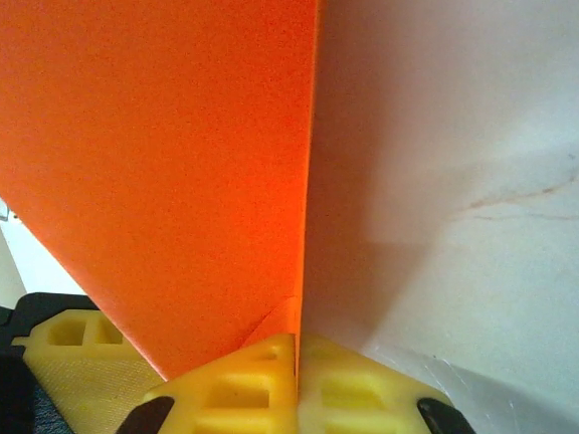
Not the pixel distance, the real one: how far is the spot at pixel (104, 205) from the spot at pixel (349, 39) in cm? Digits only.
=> 6.5
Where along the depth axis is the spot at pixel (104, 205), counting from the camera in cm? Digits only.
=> 9.2
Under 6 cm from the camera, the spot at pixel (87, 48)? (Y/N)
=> N
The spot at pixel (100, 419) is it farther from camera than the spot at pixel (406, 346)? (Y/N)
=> Y
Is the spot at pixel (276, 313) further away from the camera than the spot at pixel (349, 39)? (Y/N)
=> Y
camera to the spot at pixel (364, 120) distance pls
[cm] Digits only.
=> 8.1
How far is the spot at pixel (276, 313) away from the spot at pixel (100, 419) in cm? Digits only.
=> 7.8
